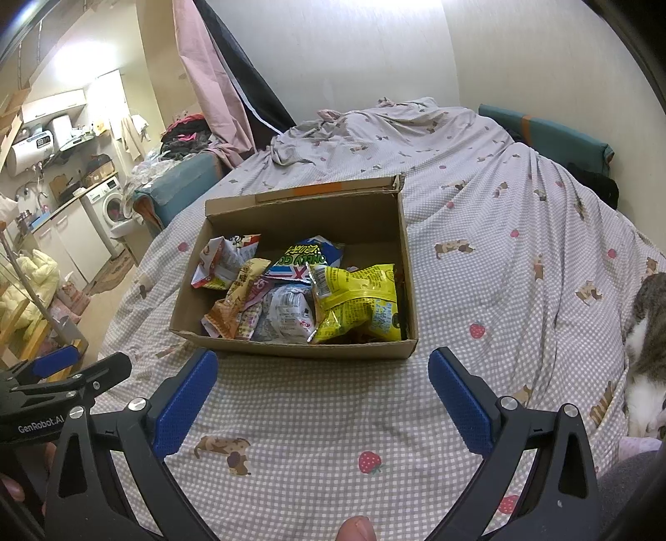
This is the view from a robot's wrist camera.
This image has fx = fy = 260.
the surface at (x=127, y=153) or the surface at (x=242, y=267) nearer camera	surface at (x=242, y=267)
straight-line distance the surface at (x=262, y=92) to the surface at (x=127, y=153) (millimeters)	2228
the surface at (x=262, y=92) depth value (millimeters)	1117
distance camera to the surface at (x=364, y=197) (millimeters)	303
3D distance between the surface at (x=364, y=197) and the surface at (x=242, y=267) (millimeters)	177
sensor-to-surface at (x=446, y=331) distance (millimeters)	292
